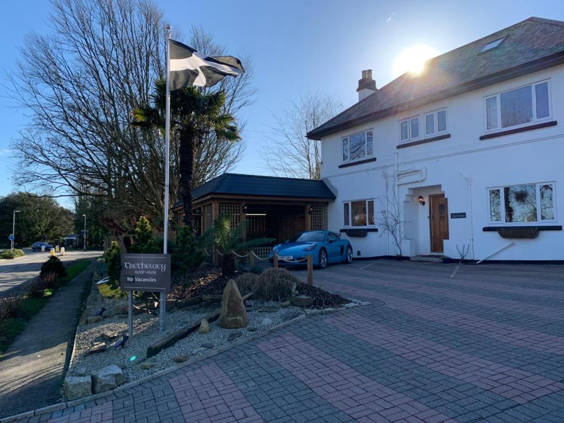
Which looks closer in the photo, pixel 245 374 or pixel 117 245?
pixel 245 374

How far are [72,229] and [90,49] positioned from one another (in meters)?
63.0

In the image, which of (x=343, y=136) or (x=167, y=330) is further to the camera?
(x=343, y=136)

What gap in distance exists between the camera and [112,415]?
400 cm

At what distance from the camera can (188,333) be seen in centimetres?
623

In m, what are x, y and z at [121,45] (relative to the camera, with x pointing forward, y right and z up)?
(21.98, -8.91, 9.22)

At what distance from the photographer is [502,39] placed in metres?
15.5

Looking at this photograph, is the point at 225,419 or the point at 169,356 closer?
the point at 225,419

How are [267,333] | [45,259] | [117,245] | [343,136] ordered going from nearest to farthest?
[267,333] < [117,245] < [343,136] < [45,259]

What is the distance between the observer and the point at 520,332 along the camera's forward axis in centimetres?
546

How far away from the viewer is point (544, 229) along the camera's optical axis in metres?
11.8

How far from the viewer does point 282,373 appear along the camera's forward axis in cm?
464

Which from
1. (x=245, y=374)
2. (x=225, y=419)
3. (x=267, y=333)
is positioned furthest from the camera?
(x=267, y=333)

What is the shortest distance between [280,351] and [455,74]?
13.9m

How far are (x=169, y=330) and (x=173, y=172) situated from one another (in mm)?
18982

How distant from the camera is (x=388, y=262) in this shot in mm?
15062

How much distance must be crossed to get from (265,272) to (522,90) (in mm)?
10303

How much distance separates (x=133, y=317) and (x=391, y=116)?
42.3 feet

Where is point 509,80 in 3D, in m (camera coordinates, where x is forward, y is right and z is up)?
(12.62, 7.28, 4.18)

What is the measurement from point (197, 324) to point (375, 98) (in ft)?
52.5

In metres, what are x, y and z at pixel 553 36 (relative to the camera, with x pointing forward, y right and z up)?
(12.81, 8.83, 5.68)

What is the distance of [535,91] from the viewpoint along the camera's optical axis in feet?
39.9

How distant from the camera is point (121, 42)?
22.0 metres
